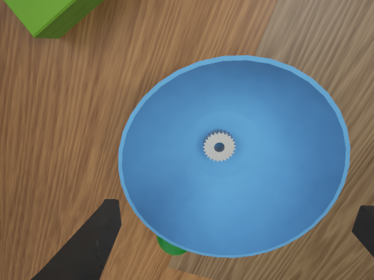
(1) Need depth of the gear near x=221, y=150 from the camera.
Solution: 8.8in
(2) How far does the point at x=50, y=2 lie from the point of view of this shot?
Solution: 6.4in
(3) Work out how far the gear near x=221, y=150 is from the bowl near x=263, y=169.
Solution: 2.0in
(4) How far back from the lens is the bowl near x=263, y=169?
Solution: 9.3in
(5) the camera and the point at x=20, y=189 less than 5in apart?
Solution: no
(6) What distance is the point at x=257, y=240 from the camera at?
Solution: 8.5in
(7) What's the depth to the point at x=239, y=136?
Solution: 8.9in
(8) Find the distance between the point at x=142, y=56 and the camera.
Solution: 8.2in
